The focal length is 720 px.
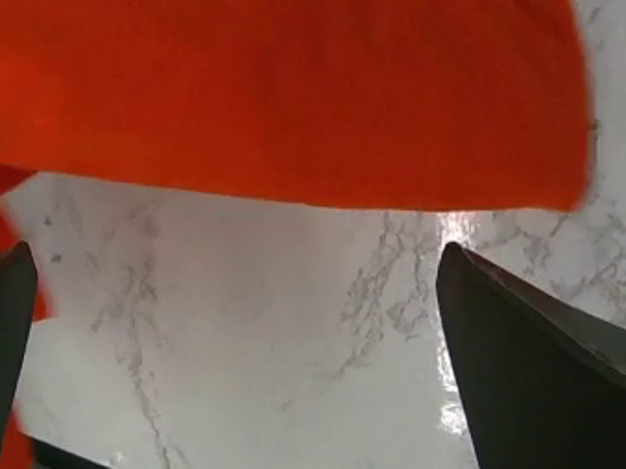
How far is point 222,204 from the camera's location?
396 mm

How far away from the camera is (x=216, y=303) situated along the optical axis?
411 millimetres

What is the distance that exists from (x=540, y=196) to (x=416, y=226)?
6.3cm

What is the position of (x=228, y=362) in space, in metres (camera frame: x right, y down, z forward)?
(-0.049, 0.072, 0.415)

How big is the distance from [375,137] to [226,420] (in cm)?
21.9

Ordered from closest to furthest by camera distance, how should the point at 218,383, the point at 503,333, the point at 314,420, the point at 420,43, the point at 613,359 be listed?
1. the point at 613,359
2. the point at 503,333
3. the point at 420,43
4. the point at 314,420
5. the point at 218,383

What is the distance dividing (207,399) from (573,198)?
9.35 inches

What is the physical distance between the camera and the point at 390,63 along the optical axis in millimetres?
278

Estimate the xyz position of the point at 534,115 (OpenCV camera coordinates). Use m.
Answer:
(0.086, -0.047, 0.287)

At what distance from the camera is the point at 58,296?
0.48 meters

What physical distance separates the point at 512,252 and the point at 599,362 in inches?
9.18

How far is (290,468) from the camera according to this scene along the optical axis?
0.41m

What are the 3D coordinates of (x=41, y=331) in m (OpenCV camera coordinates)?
(-0.191, 0.068, 0.499)

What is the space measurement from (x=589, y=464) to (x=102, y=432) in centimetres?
44.1

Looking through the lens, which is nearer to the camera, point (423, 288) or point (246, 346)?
point (423, 288)

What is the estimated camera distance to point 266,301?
0.39 meters

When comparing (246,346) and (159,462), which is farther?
(159,462)

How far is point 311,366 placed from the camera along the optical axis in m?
0.39

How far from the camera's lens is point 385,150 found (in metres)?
0.28

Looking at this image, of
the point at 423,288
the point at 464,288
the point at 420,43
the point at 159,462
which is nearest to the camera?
the point at 464,288

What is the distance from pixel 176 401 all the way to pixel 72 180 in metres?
0.15

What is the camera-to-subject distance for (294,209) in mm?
372

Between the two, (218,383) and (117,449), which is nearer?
(218,383)
